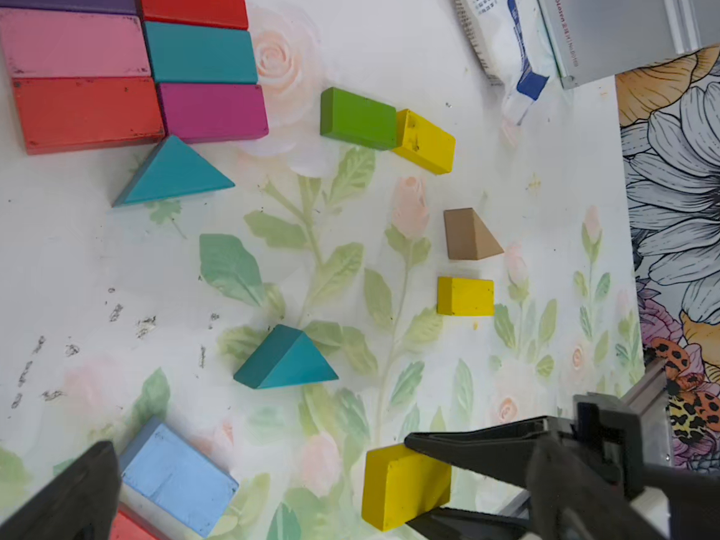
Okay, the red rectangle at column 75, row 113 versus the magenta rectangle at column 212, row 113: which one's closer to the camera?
The red rectangle
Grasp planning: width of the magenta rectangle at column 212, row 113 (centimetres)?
3.1 cm
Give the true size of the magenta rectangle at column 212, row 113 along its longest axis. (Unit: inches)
2.3 in
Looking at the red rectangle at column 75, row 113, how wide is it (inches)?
1.2 in
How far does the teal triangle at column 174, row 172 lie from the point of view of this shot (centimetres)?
20.7 cm
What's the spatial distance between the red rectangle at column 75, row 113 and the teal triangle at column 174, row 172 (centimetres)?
5.0 cm
